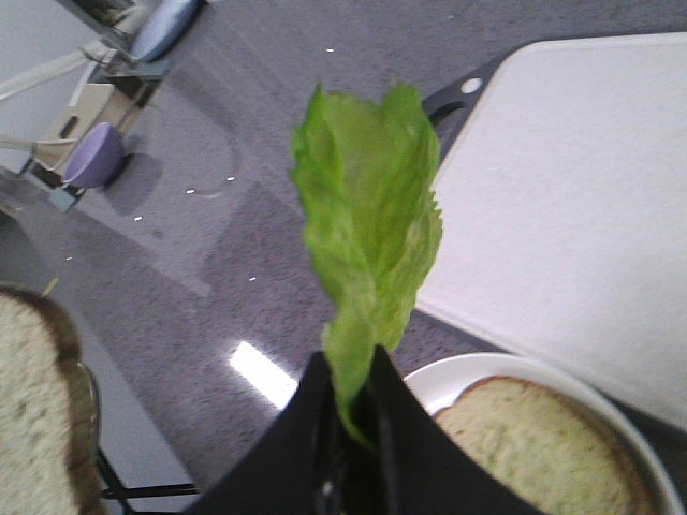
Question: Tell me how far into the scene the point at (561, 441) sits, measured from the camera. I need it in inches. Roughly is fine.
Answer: 10in

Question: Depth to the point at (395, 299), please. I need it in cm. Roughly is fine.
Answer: 12cm

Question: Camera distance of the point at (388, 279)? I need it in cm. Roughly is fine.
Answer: 12cm

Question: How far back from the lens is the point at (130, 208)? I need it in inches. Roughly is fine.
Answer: 33in

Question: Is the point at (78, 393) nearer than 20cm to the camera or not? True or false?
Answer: false

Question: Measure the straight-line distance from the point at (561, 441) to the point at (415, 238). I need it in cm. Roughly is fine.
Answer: 18cm

